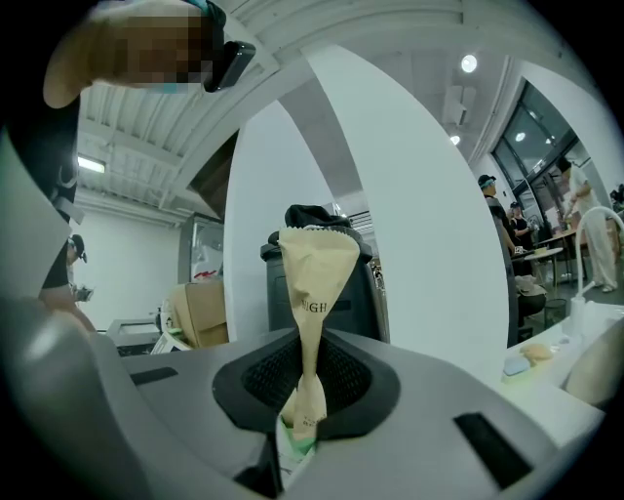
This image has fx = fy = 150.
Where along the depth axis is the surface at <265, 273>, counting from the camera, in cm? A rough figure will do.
100

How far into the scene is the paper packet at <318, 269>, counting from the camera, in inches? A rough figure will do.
3

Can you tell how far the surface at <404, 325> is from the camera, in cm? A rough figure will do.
19

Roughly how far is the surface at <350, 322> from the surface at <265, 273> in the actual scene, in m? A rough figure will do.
0.67

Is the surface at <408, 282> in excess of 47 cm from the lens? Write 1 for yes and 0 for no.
0

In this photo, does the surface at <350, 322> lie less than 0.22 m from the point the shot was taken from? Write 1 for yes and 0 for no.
0

